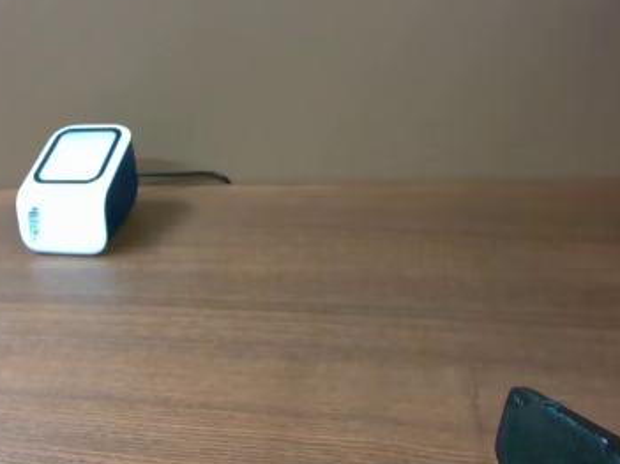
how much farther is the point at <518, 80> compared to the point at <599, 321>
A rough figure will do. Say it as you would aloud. Sixteen centimetres
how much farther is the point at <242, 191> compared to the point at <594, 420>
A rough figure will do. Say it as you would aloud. Twenty-eight centimetres
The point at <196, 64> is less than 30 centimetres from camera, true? Nope
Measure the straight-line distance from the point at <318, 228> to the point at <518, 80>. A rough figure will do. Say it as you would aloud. Twenty-four centimetres
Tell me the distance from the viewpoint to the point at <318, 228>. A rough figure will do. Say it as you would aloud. Fifty-four centimetres
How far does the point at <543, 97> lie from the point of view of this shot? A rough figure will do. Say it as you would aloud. Fifty-nine centimetres
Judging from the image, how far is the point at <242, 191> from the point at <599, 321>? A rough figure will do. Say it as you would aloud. Thirty-five centimetres
